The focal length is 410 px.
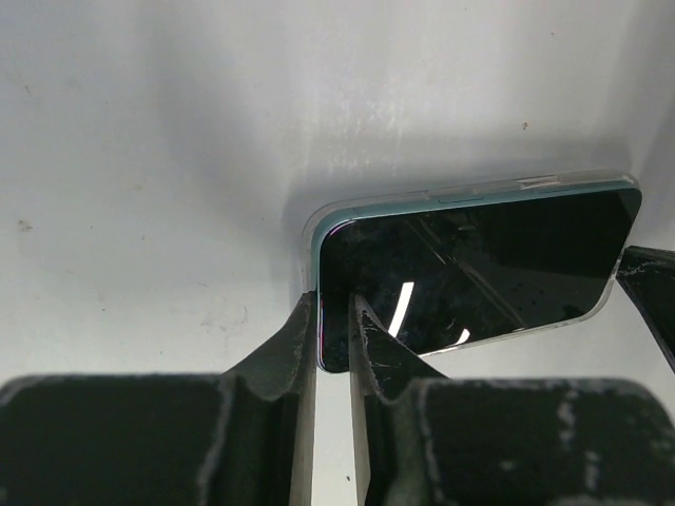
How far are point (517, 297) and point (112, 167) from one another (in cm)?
16.5

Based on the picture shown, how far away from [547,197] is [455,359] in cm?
9.2

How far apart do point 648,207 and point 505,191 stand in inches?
3.71

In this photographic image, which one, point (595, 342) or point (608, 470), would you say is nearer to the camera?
point (608, 470)

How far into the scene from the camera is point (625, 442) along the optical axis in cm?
3.2

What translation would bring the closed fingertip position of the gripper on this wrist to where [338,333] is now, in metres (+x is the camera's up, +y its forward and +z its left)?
(-0.012, 0.012, -0.001)

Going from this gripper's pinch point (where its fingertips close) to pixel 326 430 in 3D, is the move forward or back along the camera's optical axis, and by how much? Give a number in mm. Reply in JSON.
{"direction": "forward", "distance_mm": 55}

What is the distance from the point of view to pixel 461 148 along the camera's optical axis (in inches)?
6.23

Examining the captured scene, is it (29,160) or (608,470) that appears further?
(29,160)

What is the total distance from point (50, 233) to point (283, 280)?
3.10 inches

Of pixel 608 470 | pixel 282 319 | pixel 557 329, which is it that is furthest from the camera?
pixel 557 329

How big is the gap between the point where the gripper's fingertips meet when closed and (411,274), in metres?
0.032

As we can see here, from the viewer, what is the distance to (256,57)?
126 mm

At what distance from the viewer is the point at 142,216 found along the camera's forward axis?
0.447 feet

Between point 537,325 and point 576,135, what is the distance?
0.287 ft

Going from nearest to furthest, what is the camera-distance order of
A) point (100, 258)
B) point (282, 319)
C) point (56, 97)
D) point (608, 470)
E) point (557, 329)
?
point (608, 470)
point (56, 97)
point (100, 258)
point (282, 319)
point (557, 329)

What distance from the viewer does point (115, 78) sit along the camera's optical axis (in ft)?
0.386

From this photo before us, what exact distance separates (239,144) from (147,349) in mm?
86

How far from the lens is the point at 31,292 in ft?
0.448

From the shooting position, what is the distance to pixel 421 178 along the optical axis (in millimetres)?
159

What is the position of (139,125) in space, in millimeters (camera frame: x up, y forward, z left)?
(40, 125, 61)

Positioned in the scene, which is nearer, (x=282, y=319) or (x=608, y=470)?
(x=608, y=470)

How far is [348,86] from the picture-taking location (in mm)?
137

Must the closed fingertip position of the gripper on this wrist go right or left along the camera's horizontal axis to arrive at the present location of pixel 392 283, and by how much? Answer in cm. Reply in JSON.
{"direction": "right", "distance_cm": 2.2}

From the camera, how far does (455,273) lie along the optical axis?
164mm

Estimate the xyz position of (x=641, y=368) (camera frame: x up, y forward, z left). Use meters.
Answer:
(-0.072, 0.261, -0.192)

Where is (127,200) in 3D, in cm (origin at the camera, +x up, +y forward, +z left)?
(1.8, 13.3, 6.9)
